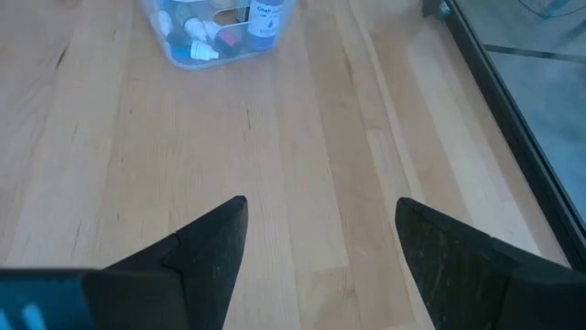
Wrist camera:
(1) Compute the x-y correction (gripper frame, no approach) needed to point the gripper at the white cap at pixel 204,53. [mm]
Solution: Go 97 millimeters left and 57 millimeters up.
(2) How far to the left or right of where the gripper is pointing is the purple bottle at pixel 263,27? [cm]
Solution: Just about 4.0 centimeters left.
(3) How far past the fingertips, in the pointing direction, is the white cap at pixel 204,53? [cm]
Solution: The white cap at pixel 204,53 is 21.0 centimeters ahead.
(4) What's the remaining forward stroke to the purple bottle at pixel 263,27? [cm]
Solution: Estimated 22.0 centimeters.
